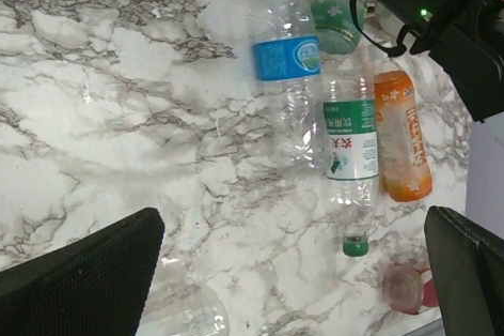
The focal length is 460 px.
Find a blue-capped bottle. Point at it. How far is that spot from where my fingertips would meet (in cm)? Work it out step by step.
Where the fingertips would meet: at (292, 215), depth ≈ 14.9 cm
Blue-capped bottle: at (281, 20), depth ≈ 50.4 cm
Forward = object depth - fingertip depth = 50.4 - 14.9 = 35.5 cm
Right of the fingertips ≈ -3.0 cm
Down from the fingertips ≈ -16.8 cm
Distance = √(forward² + right² + down²) = √(35.5² + (-3.0)² + (-16.8)²) = 39.4 cm
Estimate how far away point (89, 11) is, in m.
0.365
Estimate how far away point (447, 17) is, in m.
0.332
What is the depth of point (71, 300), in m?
0.092
